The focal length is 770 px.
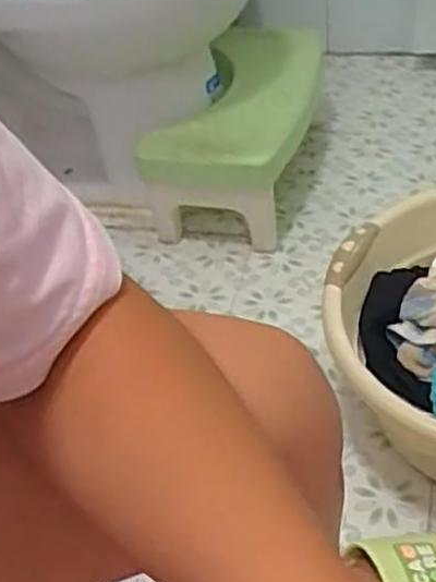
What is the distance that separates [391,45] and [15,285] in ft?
4.909

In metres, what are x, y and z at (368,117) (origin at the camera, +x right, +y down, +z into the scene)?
(0.292, -0.332, 1.509)

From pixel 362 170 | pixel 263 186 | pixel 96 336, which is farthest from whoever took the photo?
pixel 362 170

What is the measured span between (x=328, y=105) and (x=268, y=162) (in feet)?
1.838

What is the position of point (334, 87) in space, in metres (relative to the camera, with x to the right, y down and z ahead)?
(0.248, -0.428, 1.675)

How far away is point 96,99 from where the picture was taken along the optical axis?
4.006 feet

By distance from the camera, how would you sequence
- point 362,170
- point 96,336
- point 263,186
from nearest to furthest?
point 96,336 < point 263,186 < point 362,170

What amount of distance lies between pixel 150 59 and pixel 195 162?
6.55 inches

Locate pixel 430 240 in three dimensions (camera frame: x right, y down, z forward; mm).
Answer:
(272, -65, 986)

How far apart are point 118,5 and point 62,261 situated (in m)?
0.954

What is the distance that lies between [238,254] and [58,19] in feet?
1.426

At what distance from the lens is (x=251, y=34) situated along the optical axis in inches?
57.80

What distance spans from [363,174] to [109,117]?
0.448 m

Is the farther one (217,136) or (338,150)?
(338,150)

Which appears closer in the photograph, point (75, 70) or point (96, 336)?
point (96, 336)

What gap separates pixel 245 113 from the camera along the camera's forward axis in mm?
1245

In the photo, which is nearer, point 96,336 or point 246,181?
point 96,336

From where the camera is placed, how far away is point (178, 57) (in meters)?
1.214

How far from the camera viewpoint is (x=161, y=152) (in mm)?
1208

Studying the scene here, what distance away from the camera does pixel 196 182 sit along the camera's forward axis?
120.6 cm

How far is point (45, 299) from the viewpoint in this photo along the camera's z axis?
29.6 cm

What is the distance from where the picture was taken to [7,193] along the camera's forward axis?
28.2 centimetres

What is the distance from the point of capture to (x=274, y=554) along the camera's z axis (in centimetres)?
26.8
